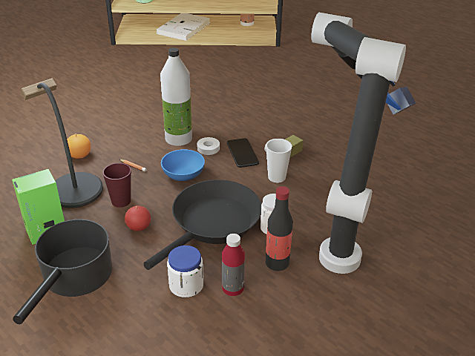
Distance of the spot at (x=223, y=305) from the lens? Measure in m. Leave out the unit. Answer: 1.37
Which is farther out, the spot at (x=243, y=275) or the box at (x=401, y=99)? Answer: box at (x=401, y=99)
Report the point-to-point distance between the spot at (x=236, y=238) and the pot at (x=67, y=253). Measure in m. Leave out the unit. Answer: 0.47
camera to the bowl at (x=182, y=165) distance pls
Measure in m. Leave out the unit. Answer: 1.79
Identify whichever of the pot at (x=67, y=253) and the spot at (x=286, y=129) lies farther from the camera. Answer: spot at (x=286, y=129)
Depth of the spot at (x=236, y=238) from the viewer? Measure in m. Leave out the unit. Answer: 1.31
